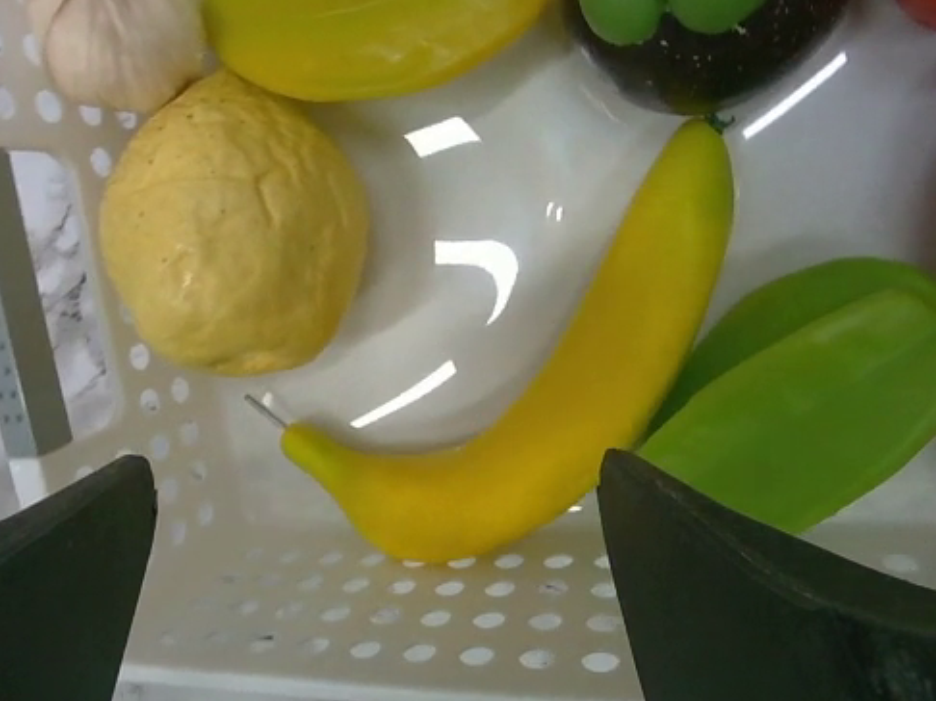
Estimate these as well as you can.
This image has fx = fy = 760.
Determine if the end effector, advanced 2 centimeters along its pointing direction, would still be short of the yellow banana at [453, 503]. Yes or no?
=> Yes.
How far sideways must you move the gripper to be aligned with the yellow banana at [453, 503]?
=> Right by 2.0 centimeters.
Compared with the jaws, is the basket at [505, 172] on the left or the right?
=> Right.
Approach-axis distance from fingertips to the basket at [505, 172], please.
=> 10.8 centimeters.
